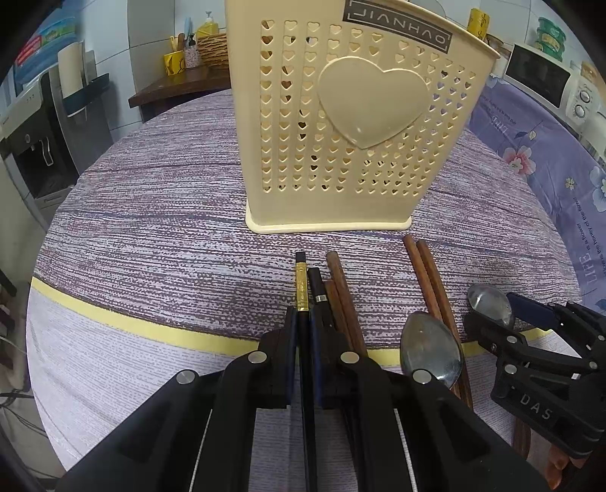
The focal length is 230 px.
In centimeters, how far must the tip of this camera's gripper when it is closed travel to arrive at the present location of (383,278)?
6.0

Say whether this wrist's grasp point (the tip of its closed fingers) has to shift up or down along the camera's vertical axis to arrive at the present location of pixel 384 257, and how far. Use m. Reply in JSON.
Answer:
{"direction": "up", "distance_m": 0.032}

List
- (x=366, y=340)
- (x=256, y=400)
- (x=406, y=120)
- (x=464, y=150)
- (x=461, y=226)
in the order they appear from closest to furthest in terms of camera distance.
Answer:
(x=256, y=400), (x=406, y=120), (x=366, y=340), (x=461, y=226), (x=464, y=150)

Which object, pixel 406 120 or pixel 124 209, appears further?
pixel 124 209

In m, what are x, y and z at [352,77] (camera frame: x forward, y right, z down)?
(0.078, 0.021, -0.077)

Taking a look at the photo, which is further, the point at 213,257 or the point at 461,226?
the point at 461,226

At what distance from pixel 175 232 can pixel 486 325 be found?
0.228 meters

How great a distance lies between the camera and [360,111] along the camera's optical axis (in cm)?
9.3

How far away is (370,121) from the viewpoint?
0.320ft

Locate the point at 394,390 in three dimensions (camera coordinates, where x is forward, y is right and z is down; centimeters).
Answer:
(6.2, 3.0, 4.5)

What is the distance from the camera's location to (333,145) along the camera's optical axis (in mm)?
111

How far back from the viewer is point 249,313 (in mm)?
127

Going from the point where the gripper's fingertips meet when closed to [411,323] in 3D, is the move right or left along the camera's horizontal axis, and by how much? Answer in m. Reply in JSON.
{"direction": "right", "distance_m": 0.068}

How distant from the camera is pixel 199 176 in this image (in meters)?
0.195

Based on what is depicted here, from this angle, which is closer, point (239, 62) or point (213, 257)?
point (239, 62)

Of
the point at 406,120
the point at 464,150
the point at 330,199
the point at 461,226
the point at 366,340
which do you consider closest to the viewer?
the point at 406,120

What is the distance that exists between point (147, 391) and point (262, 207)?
135 mm

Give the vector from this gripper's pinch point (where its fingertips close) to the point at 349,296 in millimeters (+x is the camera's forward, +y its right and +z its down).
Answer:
(5, 28, -9)

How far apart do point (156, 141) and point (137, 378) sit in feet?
0.931

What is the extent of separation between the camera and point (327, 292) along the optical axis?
0.443ft

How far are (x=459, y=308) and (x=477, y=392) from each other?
0.065 m

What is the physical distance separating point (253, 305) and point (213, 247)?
5.2cm

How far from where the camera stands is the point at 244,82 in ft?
0.252

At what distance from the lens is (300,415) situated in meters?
0.097

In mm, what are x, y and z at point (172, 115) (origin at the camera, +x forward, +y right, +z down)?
(289, -216, -228)

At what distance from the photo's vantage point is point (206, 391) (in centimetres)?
6.1

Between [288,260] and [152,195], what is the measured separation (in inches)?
5.75
